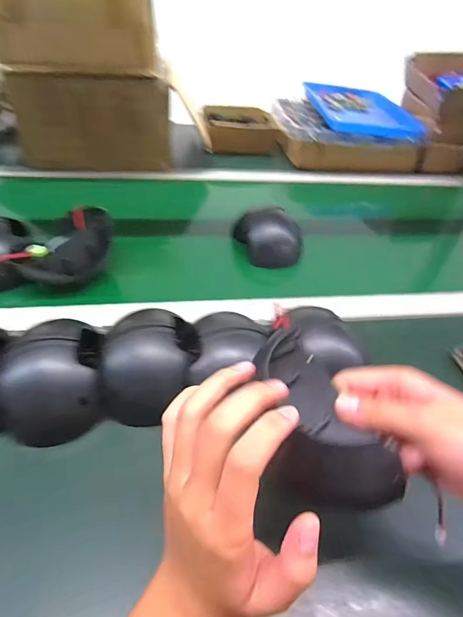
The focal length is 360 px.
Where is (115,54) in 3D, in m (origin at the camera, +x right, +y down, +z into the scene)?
(-0.210, -0.465, 0.640)

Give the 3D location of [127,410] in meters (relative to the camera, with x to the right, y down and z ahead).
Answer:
(-0.098, 0.096, 0.348)

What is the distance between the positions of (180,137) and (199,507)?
0.87m

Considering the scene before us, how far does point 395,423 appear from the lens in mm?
205

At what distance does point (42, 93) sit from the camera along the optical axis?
2.200 ft

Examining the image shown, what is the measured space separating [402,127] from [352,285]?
494 mm

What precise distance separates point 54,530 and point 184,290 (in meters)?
0.56

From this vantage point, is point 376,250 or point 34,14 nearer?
point 34,14

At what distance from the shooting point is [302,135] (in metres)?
0.81

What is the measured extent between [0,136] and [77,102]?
0.938 feet

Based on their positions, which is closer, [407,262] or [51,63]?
[51,63]

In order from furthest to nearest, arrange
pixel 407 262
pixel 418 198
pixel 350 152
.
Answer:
pixel 407 262 → pixel 418 198 → pixel 350 152

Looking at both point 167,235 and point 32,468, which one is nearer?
point 32,468

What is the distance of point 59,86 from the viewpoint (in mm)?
667

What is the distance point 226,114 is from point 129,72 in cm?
36.9

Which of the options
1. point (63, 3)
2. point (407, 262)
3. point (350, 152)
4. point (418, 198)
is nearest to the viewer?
point (63, 3)

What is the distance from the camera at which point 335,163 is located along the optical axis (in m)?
0.85

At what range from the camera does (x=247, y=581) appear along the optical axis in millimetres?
174

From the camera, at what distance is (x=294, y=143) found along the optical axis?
825 mm

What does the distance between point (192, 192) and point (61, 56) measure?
0.37m

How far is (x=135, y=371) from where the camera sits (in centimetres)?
35.1

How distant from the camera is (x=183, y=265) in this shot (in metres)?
0.92

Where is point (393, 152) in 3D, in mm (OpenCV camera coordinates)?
(382, -370, 813)
